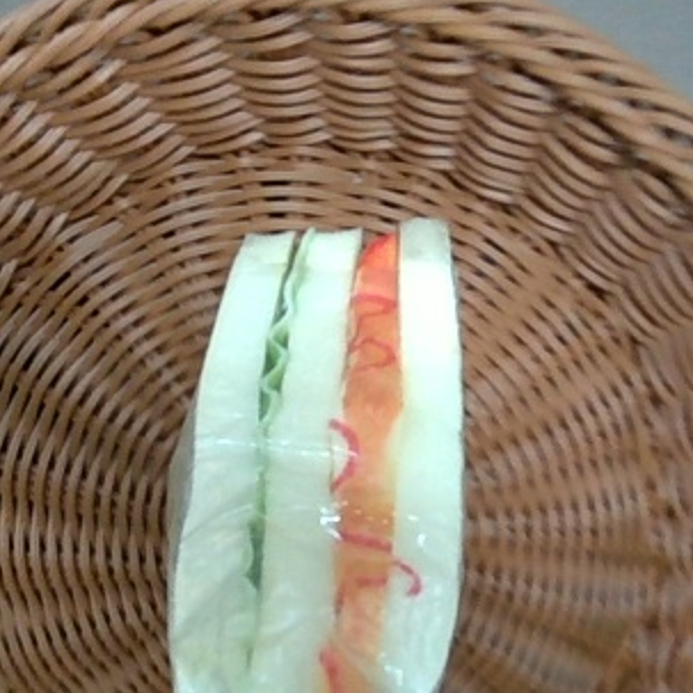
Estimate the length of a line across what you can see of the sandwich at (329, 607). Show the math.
Actual size ~ 4.6 cm
Edges: (170, 607), (458, 607)
Size in the image = 458 - 170 = 288 px
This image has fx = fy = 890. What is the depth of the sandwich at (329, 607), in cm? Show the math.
Distance = focal length * actual size / size in the image = 890 * 4.6 / 288 = 14.2 cm
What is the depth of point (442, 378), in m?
0.157
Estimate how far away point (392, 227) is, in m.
0.249
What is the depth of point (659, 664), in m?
0.267
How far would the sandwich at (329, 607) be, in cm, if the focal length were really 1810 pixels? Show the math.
Distance = focal length * actual size / size in the image = 1810 * 4.6 / 288 = 28.9 cm
